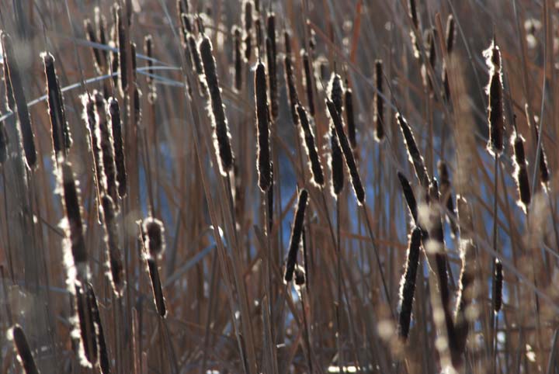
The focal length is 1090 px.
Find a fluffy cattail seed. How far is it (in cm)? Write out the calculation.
Position in the image: (216, 108)
Endpoints: (203, 35), (227, 173)
Apparent size = sqrt((227 - 203)**2 + (173 - 35)**2) = 140 px
Physical size ~ 17.5 cm
Depth = focal length * physical size / apparent size = 1090 * 17.5 / 140 = 136.2 cm
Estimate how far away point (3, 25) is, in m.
1.472
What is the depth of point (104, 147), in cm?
131.3
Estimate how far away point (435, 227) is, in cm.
120.1
